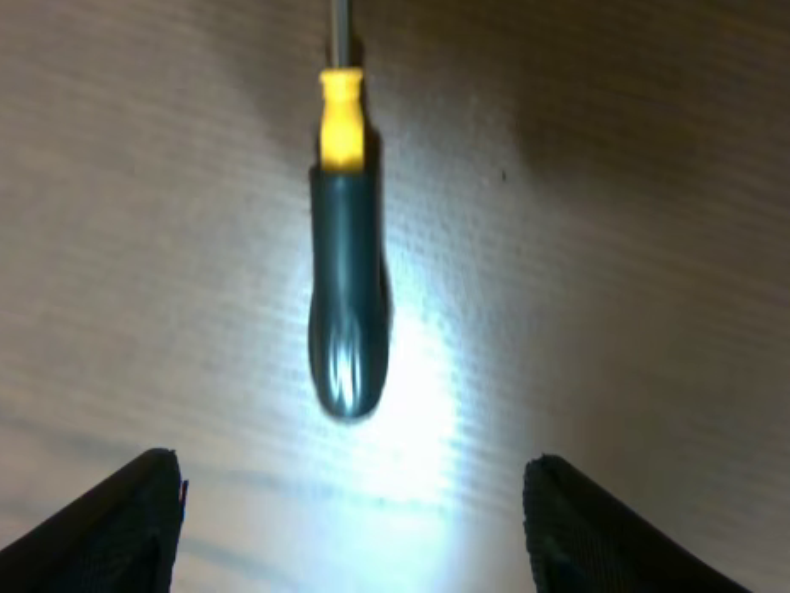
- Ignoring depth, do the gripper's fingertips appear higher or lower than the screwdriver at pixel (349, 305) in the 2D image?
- Lower.
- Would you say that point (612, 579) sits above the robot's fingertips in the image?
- No.
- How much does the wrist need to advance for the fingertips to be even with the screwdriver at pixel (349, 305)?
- About 6.8 centimeters.
